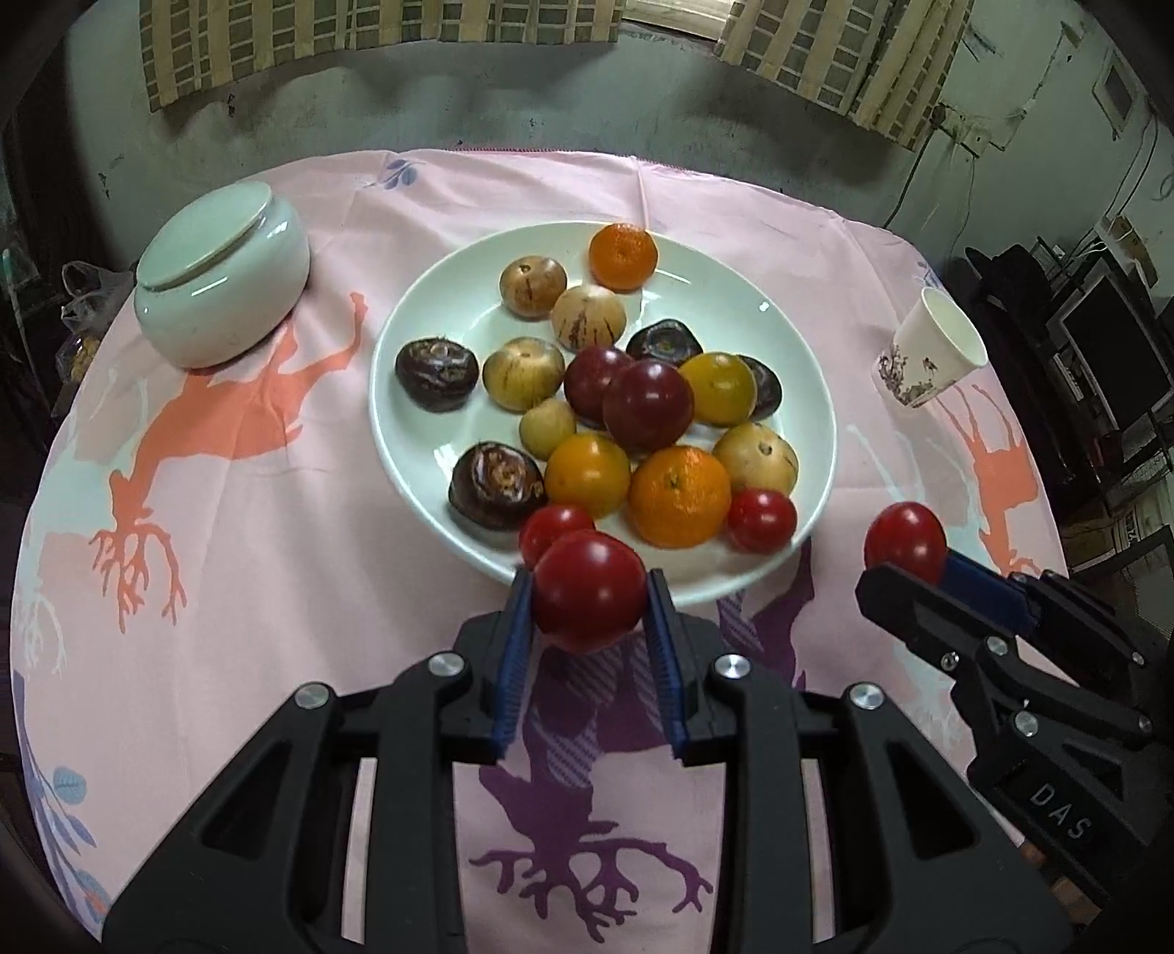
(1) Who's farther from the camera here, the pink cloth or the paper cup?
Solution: the paper cup
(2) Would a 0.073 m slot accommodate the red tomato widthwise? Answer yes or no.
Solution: yes
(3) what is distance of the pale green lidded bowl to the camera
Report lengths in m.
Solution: 0.183 m
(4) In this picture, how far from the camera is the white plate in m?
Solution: 0.283 m
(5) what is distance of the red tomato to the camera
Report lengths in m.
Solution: 0.105 m
